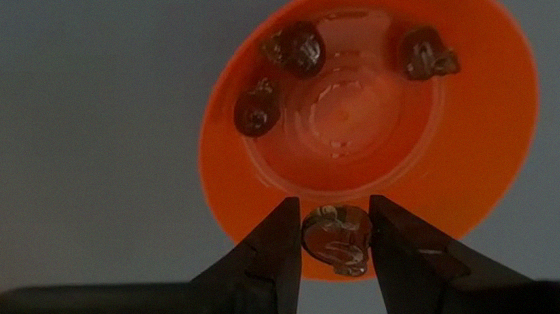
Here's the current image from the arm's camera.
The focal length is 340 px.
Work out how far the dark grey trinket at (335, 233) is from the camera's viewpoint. 94 mm from the camera.
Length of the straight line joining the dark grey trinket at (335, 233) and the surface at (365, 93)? Looks like 76 mm.
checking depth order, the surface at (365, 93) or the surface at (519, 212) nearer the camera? It looks like the surface at (365, 93) is nearer.
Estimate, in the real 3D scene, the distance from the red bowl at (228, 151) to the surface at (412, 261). I get 81 mm.
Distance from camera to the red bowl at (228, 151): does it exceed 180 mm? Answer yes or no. No.
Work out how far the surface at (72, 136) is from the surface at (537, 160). Close to 230 mm.
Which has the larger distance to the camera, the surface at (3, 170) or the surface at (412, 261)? Probably the surface at (3, 170).
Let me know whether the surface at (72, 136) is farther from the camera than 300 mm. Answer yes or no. No.
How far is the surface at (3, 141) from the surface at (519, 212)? I get 263 mm.
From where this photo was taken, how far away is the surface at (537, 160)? Estimated at 179 mm.
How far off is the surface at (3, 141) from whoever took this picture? The depth is 144 mm.
